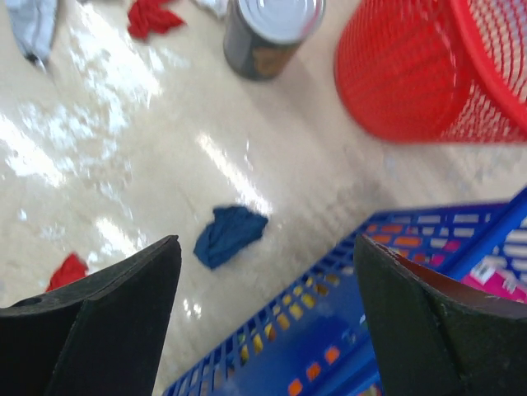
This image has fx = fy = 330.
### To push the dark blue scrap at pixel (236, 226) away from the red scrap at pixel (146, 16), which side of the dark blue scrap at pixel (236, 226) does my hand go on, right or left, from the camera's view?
left

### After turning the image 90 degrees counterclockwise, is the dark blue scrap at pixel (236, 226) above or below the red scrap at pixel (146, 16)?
above

